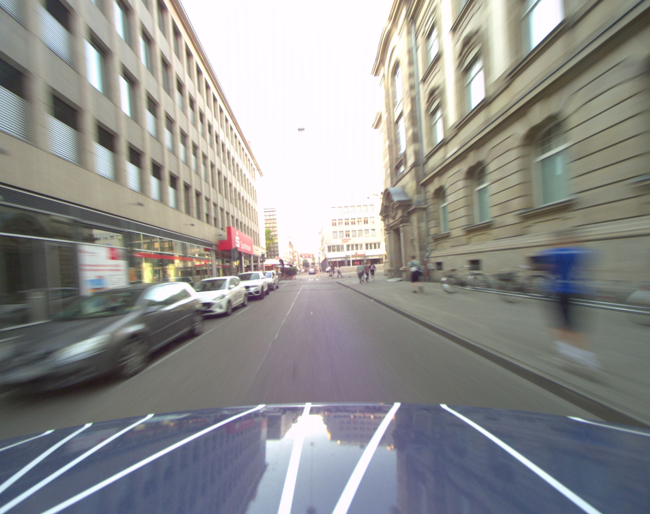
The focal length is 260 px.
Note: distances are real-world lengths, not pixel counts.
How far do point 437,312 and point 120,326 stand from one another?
8.01 m

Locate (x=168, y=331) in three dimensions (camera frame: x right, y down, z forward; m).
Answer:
(-3.19, 1.51, 5.09)

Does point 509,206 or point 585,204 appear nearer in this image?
point 585,204

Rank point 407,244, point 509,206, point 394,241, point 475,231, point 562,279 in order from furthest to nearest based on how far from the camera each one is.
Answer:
1. point 394,241
2. point 407,244
3. point 475,231
4. point 509,206
5. point 562,279

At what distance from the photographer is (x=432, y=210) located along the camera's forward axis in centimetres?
1667

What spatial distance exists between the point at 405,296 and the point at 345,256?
58040 mm

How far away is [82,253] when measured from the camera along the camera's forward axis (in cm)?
850

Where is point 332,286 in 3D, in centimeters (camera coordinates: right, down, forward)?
(59, 265, 2338)

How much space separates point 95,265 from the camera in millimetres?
8945

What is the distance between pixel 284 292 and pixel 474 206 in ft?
41.3

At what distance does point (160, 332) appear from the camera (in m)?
4.73

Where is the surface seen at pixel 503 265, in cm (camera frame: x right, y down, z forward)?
(678, 34, 1054)

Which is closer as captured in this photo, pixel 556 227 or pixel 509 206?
pixel 556 227

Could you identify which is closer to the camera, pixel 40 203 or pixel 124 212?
pixel 40 203

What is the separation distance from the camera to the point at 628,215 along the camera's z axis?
22.2 feet

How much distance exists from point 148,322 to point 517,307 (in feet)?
31.1

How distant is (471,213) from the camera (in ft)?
43.3

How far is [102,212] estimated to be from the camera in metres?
9.46

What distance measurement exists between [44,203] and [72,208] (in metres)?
0.88

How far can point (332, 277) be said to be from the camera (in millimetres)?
38742

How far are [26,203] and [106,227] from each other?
291 cm

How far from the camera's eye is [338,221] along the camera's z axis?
70182mm

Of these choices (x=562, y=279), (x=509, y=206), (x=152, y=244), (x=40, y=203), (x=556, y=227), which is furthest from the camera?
(x=152, y=244)
